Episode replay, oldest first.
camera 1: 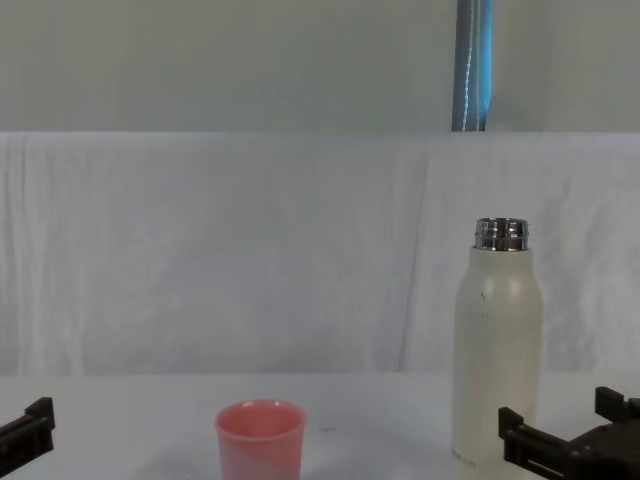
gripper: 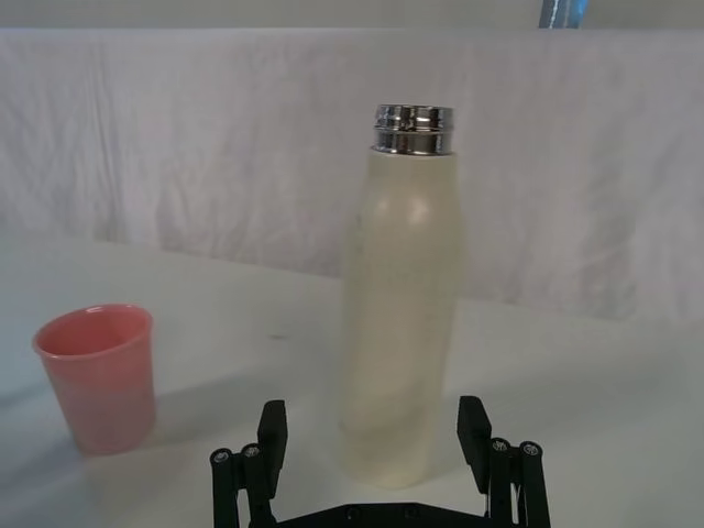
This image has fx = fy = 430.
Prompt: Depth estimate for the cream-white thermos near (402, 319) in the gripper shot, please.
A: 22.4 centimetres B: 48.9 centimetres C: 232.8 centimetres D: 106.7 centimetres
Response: A: 22.4 centimetres

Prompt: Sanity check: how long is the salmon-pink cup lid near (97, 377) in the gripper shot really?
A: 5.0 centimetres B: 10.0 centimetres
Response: B: 10.0 centimetres

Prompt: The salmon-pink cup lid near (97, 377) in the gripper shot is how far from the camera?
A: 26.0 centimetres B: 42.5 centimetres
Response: A: 26.0 centimetres

